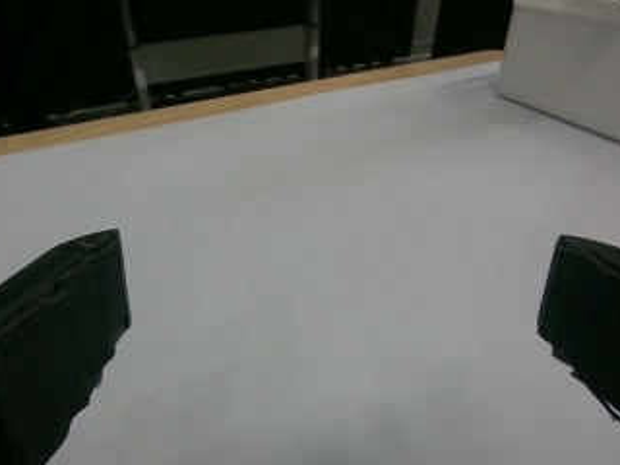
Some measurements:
- Of the white tray at pixel (607, 82) and point (64, 105), which is a longer way from the camera?
- Point (64, 105)
- Under 30 centimetres from the camera, point (229, 419)? (yes/no)
- Yes
- What is the range offset of point (425, 309) behind point (159, 392)? I need it in centimetres.
- About 4.4 centimetres
- From where the camera sits, does point (582, 225) lie nearer than point (405, 39)? (yes/no)
- Yes
- How far is point (582, 225) from the white tray at pixel (607, 82)? I need it in centimetres.
- About 17.6 centimetres
- What's the camera depth reading for point (136, 204)? I need it in centimetres.
- About 29.6 centimetres
- How far are point (159, 392) and point (64, 105) from each other? I need it in centimetres.
- About 217.2 centimetres
